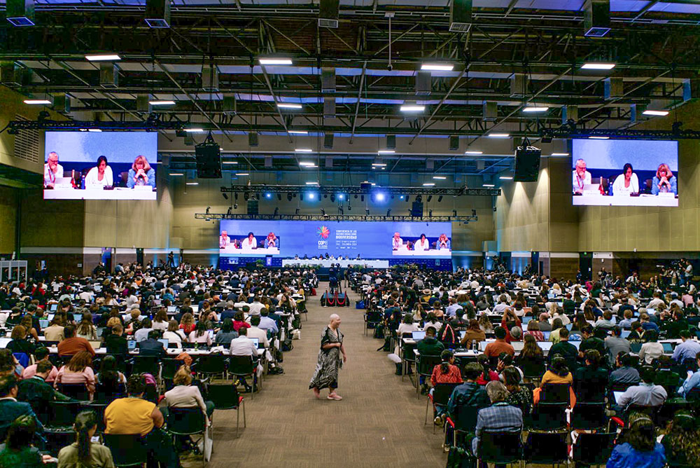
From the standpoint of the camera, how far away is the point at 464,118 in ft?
69.7

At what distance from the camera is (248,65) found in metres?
14.9

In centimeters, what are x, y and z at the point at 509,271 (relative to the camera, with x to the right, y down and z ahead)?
(1008, 236, 3250)

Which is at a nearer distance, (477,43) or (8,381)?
(8,381)

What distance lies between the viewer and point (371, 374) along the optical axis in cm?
1022

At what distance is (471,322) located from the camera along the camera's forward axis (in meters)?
8.88

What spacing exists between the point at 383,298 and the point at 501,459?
12.2m

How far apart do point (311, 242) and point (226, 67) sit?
845 inches

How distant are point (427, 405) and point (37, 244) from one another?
74.7 ft

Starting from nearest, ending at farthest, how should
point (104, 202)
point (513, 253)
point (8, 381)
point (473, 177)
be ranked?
point (8, 381)
point (104, 202)
point (513, 253)
point (473, 177)

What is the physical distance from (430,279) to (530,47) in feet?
39.4

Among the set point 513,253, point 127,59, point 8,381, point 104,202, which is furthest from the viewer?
point 513,253

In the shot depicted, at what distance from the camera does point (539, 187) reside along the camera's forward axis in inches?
1131

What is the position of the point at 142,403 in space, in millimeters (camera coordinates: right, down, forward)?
(-1826, 1494, 4539)

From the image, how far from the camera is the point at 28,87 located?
54.1 ft

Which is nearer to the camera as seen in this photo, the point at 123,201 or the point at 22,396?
the point at 22,396

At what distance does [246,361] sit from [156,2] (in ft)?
21.8

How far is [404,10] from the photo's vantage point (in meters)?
11.7

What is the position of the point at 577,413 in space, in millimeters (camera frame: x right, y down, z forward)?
(2422, 1915, 5500)

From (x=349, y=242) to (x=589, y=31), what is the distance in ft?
92.6

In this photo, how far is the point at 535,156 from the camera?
15.2 metres

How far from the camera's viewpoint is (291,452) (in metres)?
5.96

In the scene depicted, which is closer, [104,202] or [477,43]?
[477,43]
